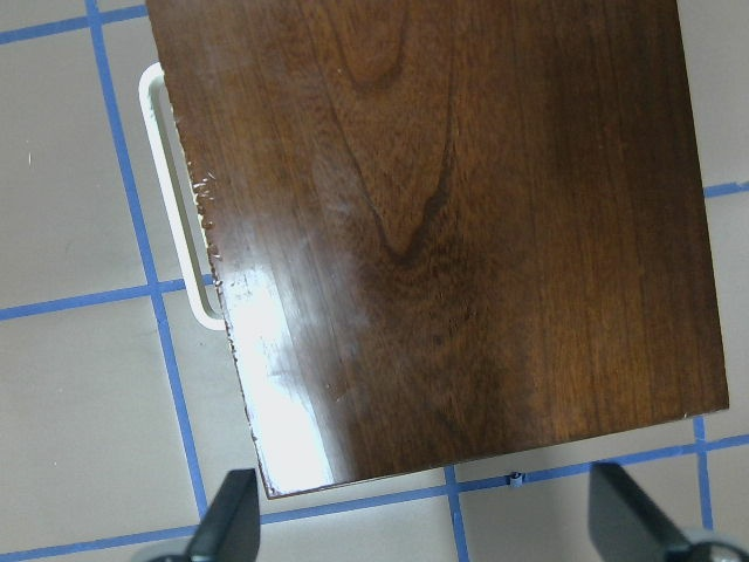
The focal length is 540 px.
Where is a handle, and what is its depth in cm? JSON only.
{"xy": [174, 199], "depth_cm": 33.8}
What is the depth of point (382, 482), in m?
0.52
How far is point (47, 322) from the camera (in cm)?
50.6
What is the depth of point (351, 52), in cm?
27.2
